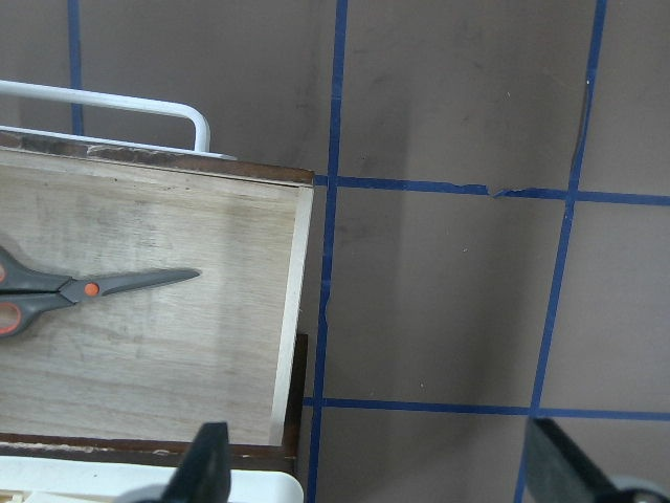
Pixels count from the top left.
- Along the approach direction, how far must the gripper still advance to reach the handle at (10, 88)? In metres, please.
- 0.173 m
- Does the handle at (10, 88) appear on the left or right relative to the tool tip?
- left
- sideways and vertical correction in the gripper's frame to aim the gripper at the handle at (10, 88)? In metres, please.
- left: 0.228 m; up: 0.151 m
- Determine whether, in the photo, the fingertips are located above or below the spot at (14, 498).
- above
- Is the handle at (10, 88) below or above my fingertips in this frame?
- above
